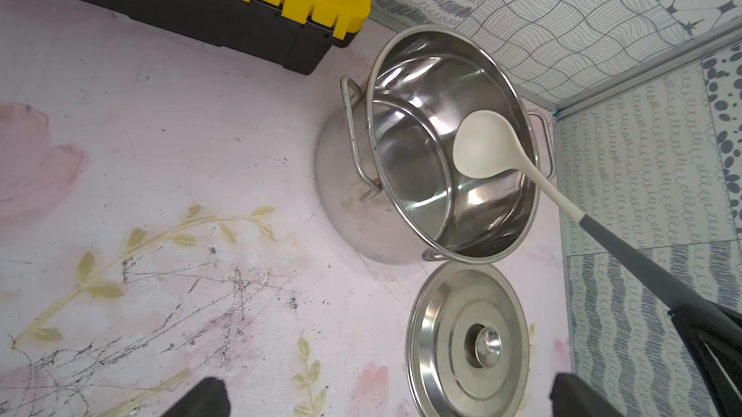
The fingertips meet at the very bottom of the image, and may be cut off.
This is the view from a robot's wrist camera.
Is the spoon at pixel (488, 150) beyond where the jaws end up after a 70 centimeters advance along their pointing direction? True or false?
false

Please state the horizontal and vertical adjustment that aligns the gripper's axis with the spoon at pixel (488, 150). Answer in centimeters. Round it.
11 to the right, 4 down

